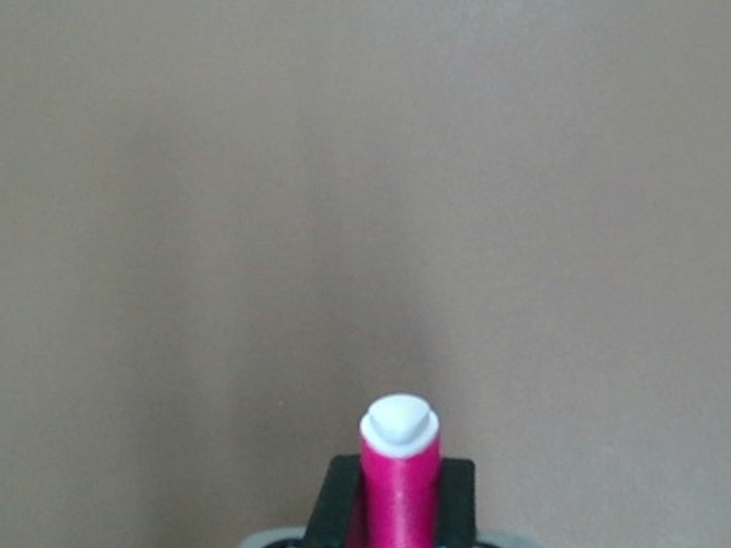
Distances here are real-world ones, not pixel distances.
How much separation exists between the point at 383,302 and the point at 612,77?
16.5 centimetres

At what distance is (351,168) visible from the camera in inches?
14.66

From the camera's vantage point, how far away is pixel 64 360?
1.190 feet

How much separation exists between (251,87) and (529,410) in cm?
21.7

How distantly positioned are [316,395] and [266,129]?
13.8 centimetres

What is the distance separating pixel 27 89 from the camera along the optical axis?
0.413 m

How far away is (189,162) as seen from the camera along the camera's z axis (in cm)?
38.5

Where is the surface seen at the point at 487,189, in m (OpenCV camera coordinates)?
(0.060, -0.041, 0.359)

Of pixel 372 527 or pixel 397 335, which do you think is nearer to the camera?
pixel 372 527

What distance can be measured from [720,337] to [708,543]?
3.46 inches

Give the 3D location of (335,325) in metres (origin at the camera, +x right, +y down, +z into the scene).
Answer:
(-0.013, 0.024, 0.349)

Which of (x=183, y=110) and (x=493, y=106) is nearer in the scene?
(x=493, y=106)

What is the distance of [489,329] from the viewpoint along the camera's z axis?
0.338 m

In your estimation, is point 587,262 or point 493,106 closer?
point 587,262

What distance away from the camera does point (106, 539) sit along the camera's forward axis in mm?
335

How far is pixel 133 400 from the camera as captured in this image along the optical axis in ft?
1.155

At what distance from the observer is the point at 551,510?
0.311 m

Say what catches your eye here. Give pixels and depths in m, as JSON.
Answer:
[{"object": "magenta pen", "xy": [401, 537], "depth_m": 0.142}]
